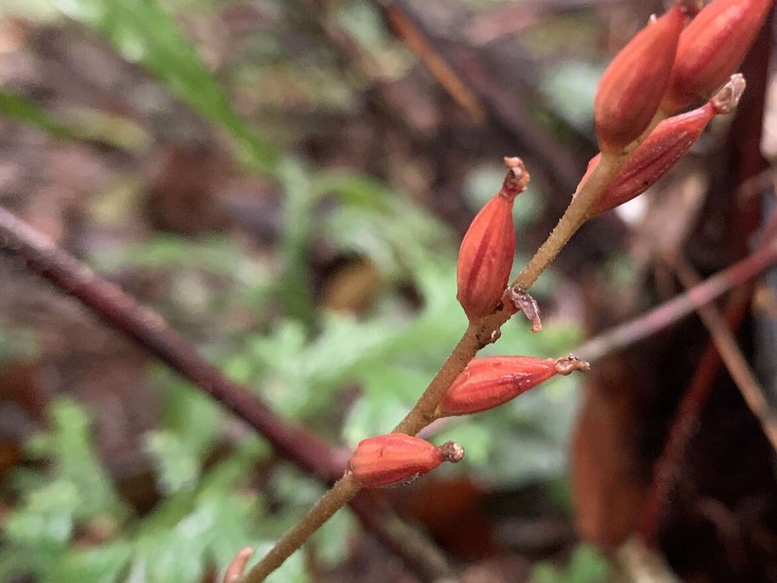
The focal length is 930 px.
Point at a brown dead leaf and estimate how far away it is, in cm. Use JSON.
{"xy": [608, 459], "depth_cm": 14.8}
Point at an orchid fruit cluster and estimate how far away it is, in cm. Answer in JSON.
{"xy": [623, 167], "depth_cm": 6.4}
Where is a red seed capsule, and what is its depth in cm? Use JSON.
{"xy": [642, 73], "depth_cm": 6.0}
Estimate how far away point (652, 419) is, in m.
0.152
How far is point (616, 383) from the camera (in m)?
0.150
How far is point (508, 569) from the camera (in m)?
0.175
